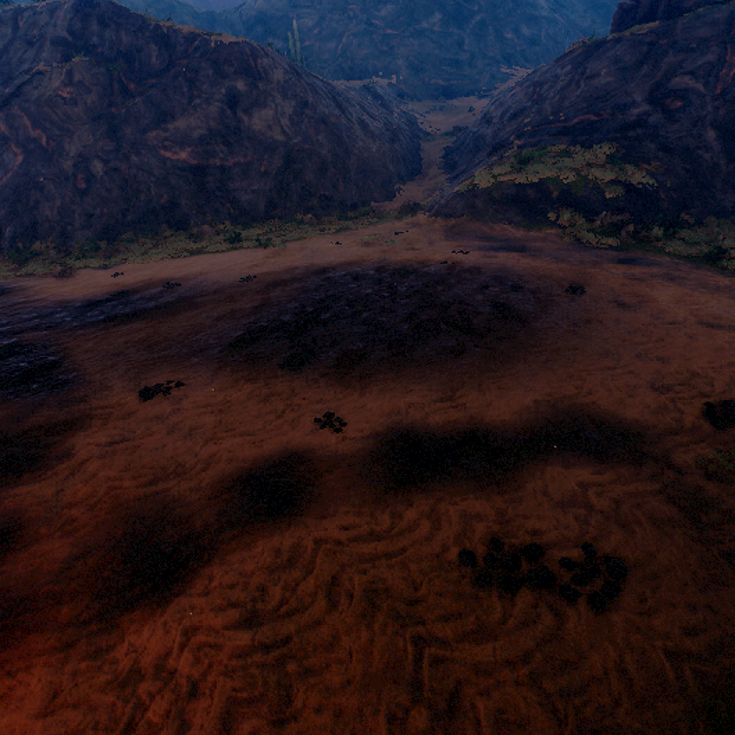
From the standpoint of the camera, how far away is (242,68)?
85.9 feet

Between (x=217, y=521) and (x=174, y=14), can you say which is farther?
(x=174, y=14)

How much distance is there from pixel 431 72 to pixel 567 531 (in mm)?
55359

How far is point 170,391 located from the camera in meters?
8.08

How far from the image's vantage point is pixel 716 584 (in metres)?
4.08

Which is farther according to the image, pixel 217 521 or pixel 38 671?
pixel 217 521

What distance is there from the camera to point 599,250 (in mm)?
15173

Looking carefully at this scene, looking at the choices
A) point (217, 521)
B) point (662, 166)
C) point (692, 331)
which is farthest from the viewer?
point (662, 166)

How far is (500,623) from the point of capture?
12.4 feet

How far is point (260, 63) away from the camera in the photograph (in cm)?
2687

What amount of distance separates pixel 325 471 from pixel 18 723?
3558 mm

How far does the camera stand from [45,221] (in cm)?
2197

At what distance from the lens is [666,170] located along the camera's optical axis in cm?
1869

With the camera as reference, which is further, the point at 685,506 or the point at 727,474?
the point at 727,474

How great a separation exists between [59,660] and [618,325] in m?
10.5

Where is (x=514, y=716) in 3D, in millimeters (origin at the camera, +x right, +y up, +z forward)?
(1070, -2554, 3177)

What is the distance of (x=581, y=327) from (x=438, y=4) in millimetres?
56876

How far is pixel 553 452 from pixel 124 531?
5418mm

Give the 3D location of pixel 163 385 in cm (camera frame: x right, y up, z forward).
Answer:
(-389, -36, 830)

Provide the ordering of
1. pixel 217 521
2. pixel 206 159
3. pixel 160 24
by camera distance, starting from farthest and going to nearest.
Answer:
pixel 160 24, pixel 206 159, pixel 217 521

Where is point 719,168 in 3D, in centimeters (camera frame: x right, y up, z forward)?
(1378, 776, 1836)

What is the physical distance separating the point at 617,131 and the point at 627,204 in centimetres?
594

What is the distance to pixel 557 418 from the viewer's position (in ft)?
21.6
